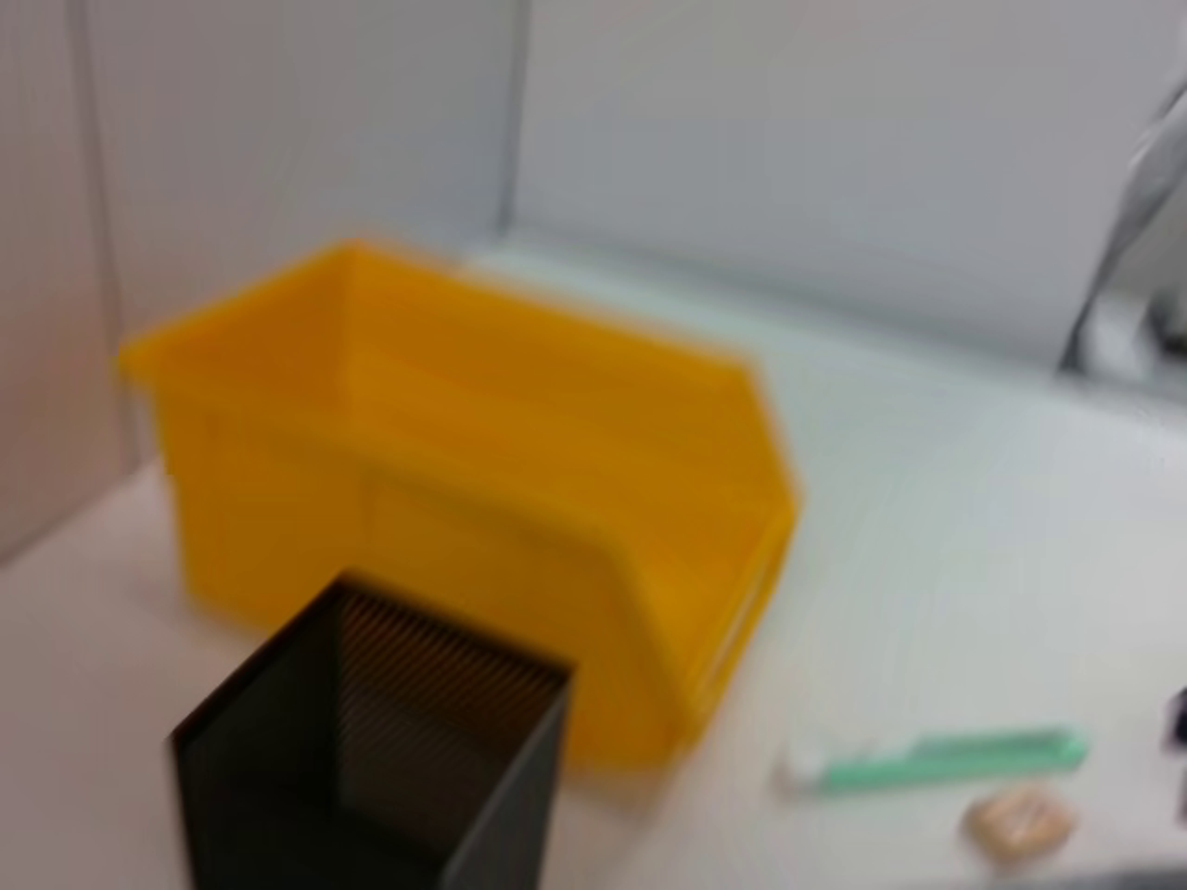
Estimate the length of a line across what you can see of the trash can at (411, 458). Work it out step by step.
True span ≈ 24.8 cm
Edge pixels: (137, 338), (762, 611)
Apparent span = √((762 - 137)² + (611 - 338)²) = 682 px
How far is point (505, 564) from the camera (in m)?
0.357
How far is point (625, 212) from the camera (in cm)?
83.4
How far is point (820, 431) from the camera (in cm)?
62.2
